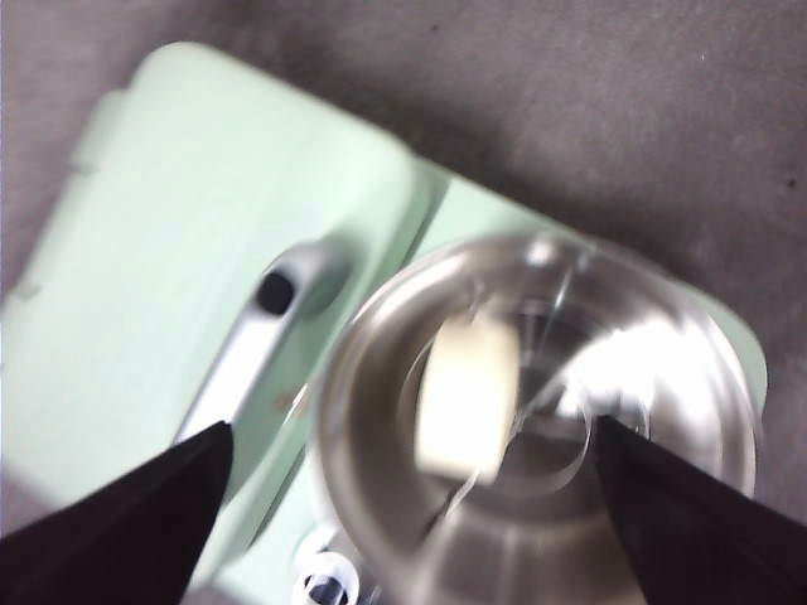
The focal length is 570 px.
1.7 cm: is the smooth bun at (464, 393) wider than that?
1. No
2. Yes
2
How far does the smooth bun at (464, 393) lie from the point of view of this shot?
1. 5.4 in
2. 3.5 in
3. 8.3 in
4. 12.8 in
3
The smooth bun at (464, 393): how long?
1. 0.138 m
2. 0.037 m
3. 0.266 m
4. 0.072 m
4
